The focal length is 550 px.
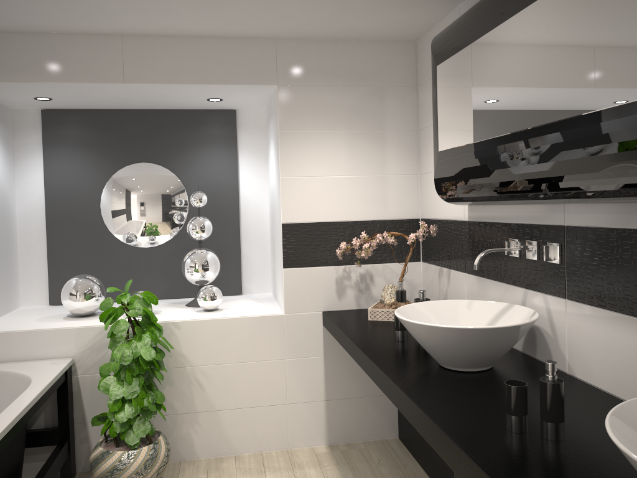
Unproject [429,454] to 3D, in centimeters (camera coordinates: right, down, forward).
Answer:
(61, 127, 301)

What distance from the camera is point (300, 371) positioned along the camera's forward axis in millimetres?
3419

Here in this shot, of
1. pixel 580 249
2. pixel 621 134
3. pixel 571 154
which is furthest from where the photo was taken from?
pixel 580 249

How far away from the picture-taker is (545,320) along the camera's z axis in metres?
2.21

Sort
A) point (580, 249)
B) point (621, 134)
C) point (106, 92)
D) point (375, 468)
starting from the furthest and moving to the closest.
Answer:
point (106, 92) → point (375, 468) → point (580, 249) → point (621, 134)

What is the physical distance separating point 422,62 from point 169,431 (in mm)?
2715

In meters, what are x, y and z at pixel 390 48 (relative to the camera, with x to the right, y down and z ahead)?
(0.46, -1.08, 3.48)

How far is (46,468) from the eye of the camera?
2.74 meters

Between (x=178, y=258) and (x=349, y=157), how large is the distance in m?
1.53

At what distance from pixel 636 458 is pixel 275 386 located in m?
2.66

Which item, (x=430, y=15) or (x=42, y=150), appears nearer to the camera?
(x=430, y=15)

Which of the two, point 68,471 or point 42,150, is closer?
point 68,471

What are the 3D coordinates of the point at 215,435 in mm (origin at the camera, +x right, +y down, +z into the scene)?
(-623, 1296, 3334)

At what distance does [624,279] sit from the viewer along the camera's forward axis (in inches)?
69.6

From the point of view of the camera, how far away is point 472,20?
221 cm

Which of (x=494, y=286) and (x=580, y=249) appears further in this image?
(x=494, y=286)

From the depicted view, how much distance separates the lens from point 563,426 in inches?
59.2

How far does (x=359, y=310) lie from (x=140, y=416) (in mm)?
1396

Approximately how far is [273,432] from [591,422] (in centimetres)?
220

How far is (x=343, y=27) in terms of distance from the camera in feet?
10.5

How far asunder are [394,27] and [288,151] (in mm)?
952

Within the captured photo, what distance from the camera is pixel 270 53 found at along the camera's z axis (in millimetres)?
3346

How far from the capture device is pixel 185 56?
3255 millimetres
